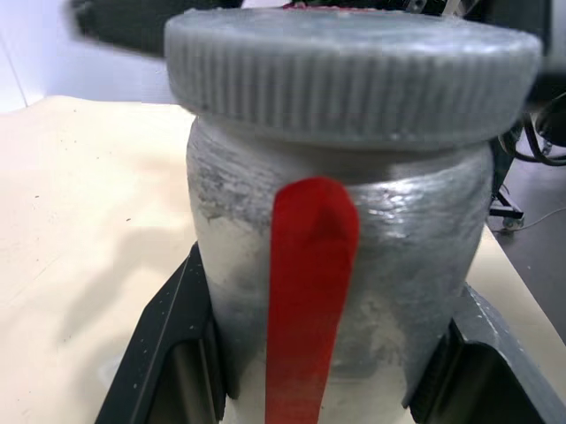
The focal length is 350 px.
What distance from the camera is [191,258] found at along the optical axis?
7.5 centimetres

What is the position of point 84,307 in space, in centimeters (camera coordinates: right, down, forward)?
(-14.4, 6.8, 24.9)

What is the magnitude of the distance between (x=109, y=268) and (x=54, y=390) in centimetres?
10.4

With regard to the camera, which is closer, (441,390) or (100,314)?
(441,390)

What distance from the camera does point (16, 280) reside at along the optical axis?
0.878ft

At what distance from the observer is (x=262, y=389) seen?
0.203 feet

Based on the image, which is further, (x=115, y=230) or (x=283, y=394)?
(x=115, y=230)

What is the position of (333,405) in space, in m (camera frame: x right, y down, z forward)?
(0.009, 0.034, 0.061)

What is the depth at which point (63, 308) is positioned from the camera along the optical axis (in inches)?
9.75

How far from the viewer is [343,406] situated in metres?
0.061

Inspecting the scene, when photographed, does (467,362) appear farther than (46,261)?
No

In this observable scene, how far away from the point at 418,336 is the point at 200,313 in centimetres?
3.7

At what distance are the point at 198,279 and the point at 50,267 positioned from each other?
276mm

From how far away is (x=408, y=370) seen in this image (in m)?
0.061

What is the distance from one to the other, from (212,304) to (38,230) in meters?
0.335

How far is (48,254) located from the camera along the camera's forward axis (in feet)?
0.962

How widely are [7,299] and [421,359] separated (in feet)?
0.977

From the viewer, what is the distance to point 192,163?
60 millimetres

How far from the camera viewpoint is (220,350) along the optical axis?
0.066 m

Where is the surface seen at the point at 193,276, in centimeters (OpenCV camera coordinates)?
(-1.8, 1.2, 6.9)

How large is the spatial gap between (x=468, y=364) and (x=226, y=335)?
0.140 feet
